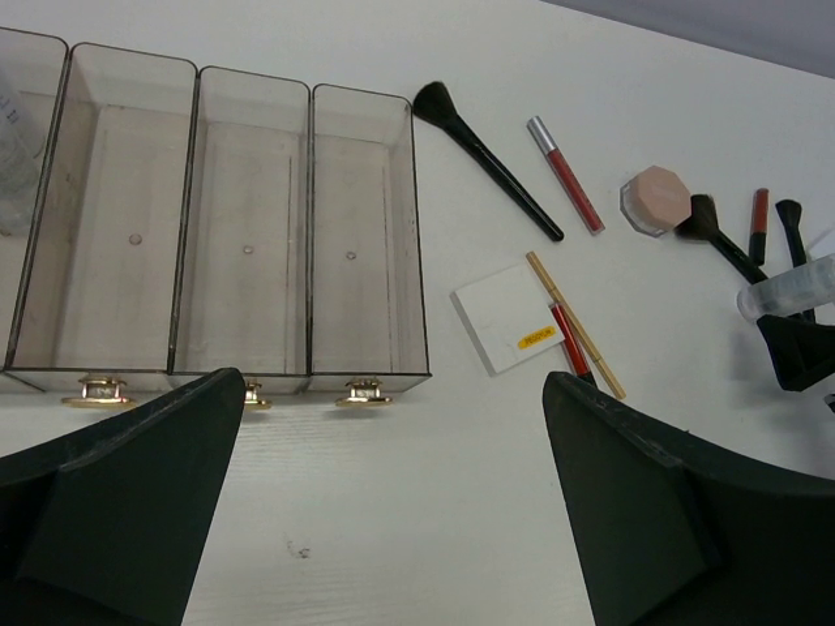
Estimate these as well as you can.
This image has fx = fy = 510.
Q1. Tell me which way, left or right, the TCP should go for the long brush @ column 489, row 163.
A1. right

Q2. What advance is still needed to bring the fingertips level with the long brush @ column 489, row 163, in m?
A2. 0.324

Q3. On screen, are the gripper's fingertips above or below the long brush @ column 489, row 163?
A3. below

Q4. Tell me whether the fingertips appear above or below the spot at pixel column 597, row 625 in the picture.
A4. above

